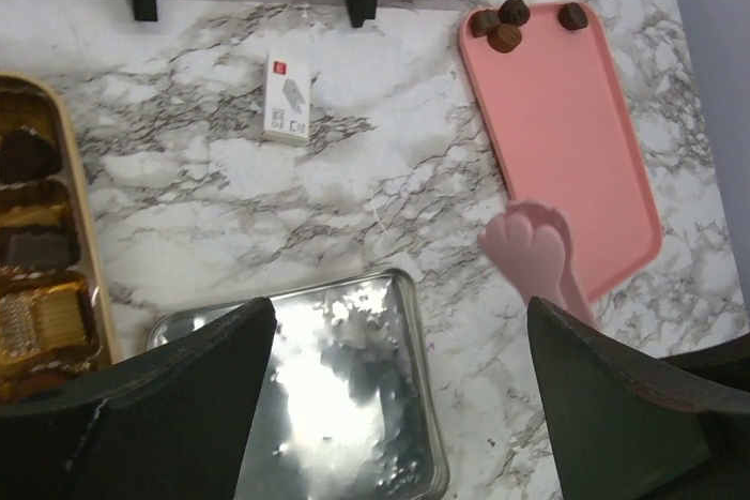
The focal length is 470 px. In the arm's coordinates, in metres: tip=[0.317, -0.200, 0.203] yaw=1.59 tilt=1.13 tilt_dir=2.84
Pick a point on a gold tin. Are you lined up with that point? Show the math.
Gold tin: at (12, 103)
Going straight down, the gripper lands at: (250, 316)
Offset right in the image ~ -0.125 m
Offset up in the image ~ 0.097 m
Image right, in the arm's axes = (cos(yaw), sin(yaw)) = (cos(1.59), sin(1.59)) = (-0.019, 1.000)
Image up, in the arm's axes = (-sin(yaw), cos(yaw)) = (-1.000, -0.019)
Move = offset right * image right + offset up * image up = -0.125 * (-0.019, 1.000) + 0.097 * (-1.000, -0.019) = (-0.095, -0.127) m
Goal = tip + move = (0.317, -0.200) + (-0.095, -0.127) = (0.222, -0.327) m
Length of the move = sqrt((-0.095)**2 + (-0.127)**2) = 0.159 m
Lined up (within 0.02 m)? 0.159 >= 0.02, so no
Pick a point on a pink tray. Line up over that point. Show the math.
Pink tray: at (548, 90)
Going straight down, the gripper lands at: (250, 316)
Offset right in the image ~ 0.286 m
Offset up in the image ~ 0.236 m
Image right, in the arm's axes = (cos(yaw), sin(yaw)) = (cos(1.59), sin(1.59)) = (-0.019, 1.000)
Image up, in the arm's axes = (-sin(yaw), cos(yaw)) = (-1.000, -0.019)
Move = offset right * image right + offset up * image up = 0.286 * (-0.019, 1.000) + 0.236 * (-1.000, -0.019) = (-0.241, 0.282) m
Goal = tip + move = (0.317, -0.200) + (-0.241, 0.282) = (0.076, 0.082) m
Length of the move = sqrt((-0.241)**2 + 0.282**2) = 0.371 m
Lined up already (within 0.02 m)? 0.371 >= 0.02, so no
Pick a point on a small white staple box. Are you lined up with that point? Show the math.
Small white staple box: at (286, 92)
Going straight down, the gripper lands at: (250, 316)
Offset right in the image ~ 0.010 m
Offset up in the image ~ 0.151 m
Image right, in the arm's axes = (cos(yaw), sin(yaw)) = (cos(1.59), sin(1.59)) = (-0.019, 1.000)
Image up, in the arm's axes = (-sin(yaw), cos(yaw)) = (-1.000, -0.019)
Move = offset right * image right + offset up * image up = 0.010 * (-0.019, 1.000) + 0.151 * (-1.000, -0.019) = (-0.151, 0.007) m
Goal = tip + move = (0.317, -0.200) + (-0.151, 0.007) = (0.166, -0.193) m
Length of the move = sqrt((-0.151)**2 + 0.007**2) = 0.151 m
Lined up (within 0.02 m)? 0.151 >= 0.02, so no
